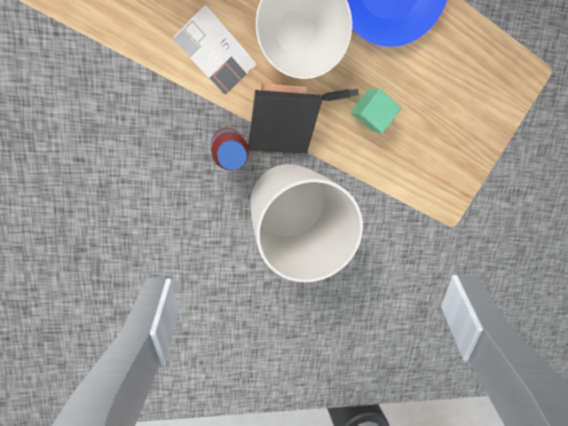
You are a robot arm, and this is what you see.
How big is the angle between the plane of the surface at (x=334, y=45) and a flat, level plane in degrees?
62
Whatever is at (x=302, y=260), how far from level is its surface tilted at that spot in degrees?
87
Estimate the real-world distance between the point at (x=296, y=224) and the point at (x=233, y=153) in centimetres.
16.6
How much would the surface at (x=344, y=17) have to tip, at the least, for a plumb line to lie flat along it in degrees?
18
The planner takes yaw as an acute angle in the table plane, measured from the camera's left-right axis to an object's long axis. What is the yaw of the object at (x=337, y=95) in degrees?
9
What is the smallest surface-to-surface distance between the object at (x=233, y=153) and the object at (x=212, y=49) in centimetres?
4.0
